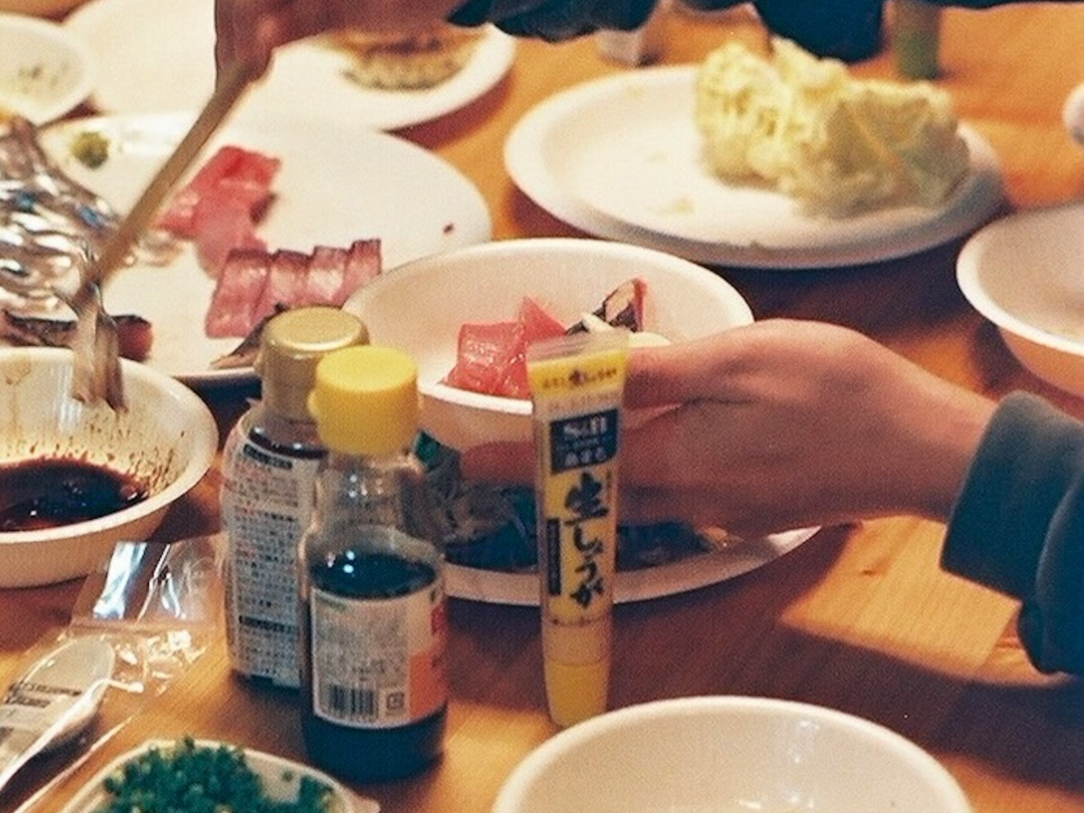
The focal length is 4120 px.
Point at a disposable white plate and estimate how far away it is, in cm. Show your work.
Pixel: (694, 208)
Edges: (508, 141), (967, 232)
Size in the image = √((967 - 508)² + (232 - 141)²) = 468 px
Physical size ≈ 17.3 cm
Depth = focal length · physical size / size in the image = 4120 · 17.3 / 468 = 152.3 cm
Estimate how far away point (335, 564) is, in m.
1.166
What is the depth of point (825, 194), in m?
1.493
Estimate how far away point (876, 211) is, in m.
1.491
